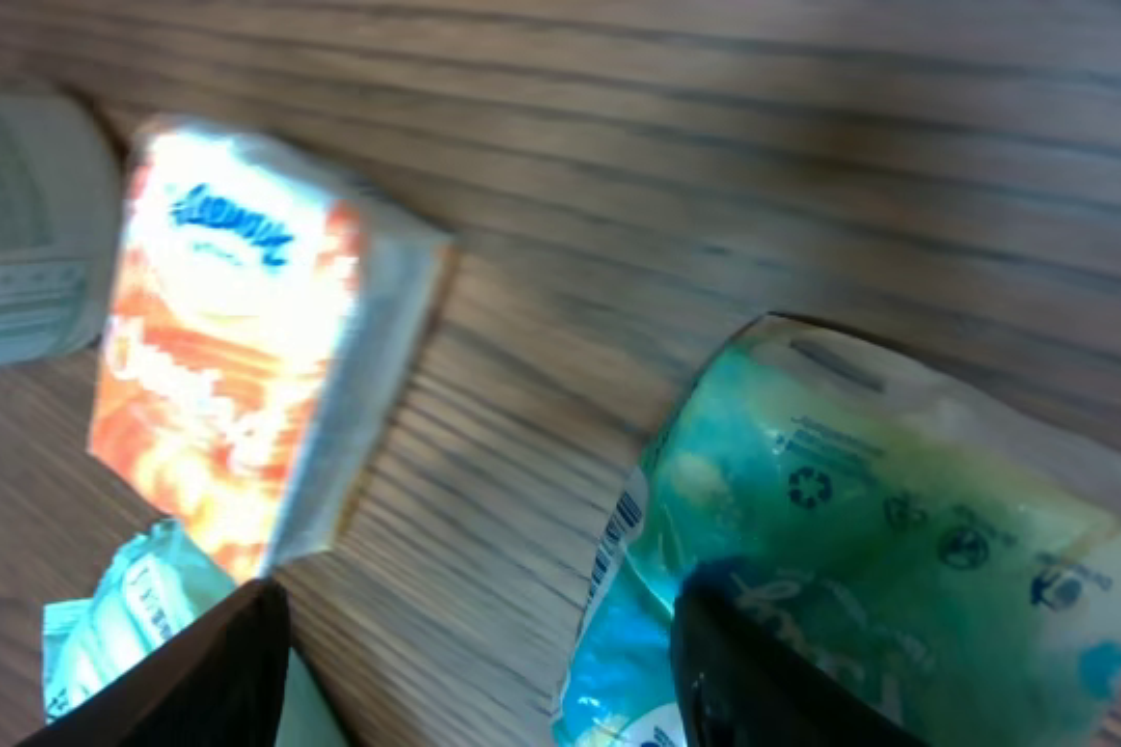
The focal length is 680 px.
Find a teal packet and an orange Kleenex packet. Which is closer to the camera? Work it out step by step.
Teal packet: pixel (918, 530), depth ≈ 7.7 cm
Orange Kleenex packet: pixel (281, 268), depth ≈ 10.5 cm
Depths: 7.7 < 10.5
Closer to the camera: teal packet
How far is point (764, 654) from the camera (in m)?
0.071
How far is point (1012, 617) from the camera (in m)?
0.074
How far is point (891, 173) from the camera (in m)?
0.089
